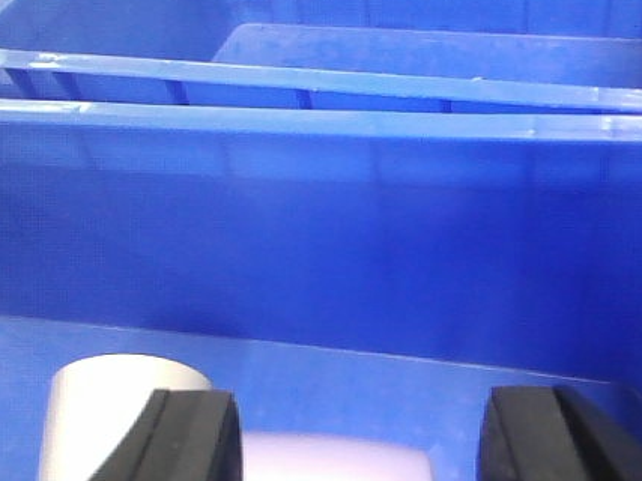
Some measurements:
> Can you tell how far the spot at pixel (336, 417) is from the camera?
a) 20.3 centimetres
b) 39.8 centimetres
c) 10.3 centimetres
b)
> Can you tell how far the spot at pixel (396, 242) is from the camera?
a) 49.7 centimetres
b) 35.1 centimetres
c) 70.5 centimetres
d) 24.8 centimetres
b)
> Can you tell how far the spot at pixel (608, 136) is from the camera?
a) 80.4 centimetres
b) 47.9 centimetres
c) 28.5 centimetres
c)
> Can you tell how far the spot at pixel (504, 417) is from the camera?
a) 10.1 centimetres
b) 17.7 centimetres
a)
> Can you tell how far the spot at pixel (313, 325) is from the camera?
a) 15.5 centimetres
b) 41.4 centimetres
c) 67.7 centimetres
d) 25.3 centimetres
b)
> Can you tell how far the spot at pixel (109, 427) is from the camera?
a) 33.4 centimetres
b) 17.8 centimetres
a)
